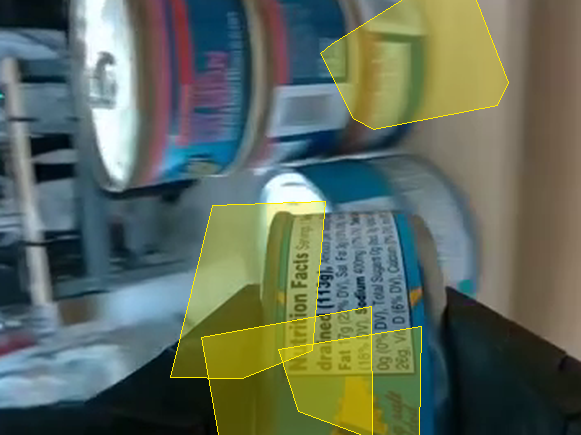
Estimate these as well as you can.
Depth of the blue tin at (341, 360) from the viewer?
0.085 metres.

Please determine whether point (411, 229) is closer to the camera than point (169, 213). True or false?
True.

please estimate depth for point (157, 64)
0.158 metres.

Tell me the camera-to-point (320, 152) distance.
0.214 metres.

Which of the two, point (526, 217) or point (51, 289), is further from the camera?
Point (51, 289).

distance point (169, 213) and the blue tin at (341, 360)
3.332 metres.

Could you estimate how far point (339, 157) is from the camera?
0.224 metres.

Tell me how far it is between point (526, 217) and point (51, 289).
3.082 metres.

